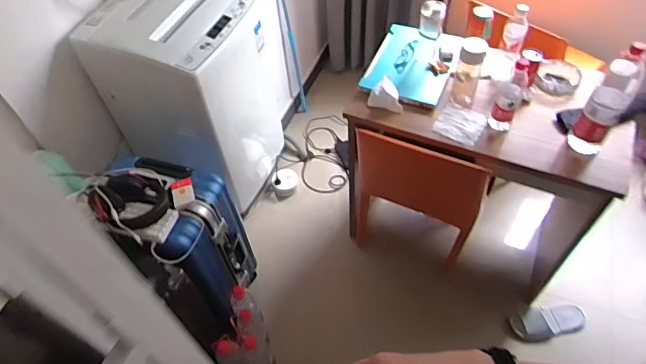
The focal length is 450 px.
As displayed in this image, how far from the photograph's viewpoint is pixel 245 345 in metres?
1.526

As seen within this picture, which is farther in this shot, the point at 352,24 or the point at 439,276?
the point at 352,24

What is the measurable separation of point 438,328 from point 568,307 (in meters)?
0.532

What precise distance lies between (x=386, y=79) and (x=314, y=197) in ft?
3.193

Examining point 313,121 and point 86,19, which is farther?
point 313,121

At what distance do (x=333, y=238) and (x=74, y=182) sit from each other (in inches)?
48.45

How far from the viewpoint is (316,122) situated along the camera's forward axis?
2.531 m

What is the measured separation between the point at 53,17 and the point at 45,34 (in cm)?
6.2

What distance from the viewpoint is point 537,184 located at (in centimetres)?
131.5

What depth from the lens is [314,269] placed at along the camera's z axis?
7.714 ft

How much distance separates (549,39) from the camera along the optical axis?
1.507 m

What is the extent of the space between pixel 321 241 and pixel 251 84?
2.831 ft

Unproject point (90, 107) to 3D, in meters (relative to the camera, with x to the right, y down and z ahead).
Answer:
(-0.882, -0.284, 1.689)

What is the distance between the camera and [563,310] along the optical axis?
68.14 inches

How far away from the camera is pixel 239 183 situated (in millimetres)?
2066

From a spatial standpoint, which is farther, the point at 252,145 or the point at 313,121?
the point at 313,121

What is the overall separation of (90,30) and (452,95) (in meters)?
1.257

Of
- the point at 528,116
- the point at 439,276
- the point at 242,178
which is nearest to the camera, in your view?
the point at 528,116

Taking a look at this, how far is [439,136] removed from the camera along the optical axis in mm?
1355

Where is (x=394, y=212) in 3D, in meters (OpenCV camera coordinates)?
(0.275, 0.117, 1.703)

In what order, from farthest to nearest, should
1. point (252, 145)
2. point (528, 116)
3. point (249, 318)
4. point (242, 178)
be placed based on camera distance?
point (252, 145) > point (242, 178) > point (249, 318) > point (528, 116)

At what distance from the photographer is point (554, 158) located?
4.133ft

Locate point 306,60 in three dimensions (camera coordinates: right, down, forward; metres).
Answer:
(-0.095, -0.721, 2.641)
